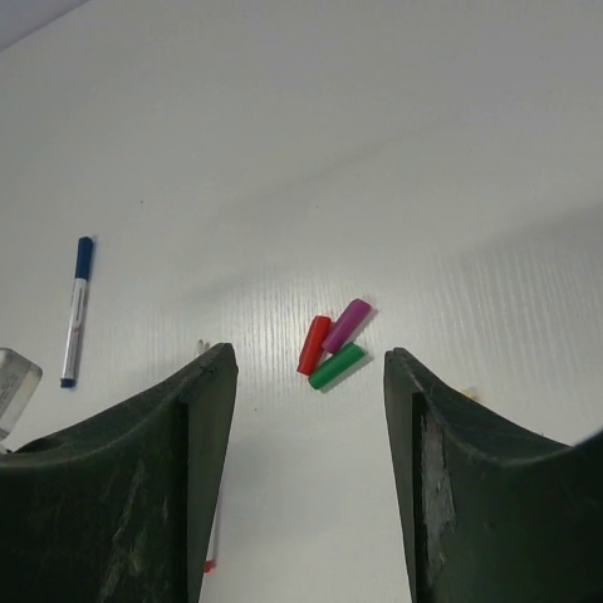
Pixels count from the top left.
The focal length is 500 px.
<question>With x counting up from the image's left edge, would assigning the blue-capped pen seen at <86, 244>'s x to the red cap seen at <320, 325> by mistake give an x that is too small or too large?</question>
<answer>too small</answer>
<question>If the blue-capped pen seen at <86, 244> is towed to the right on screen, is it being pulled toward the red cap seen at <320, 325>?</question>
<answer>yes</answer>
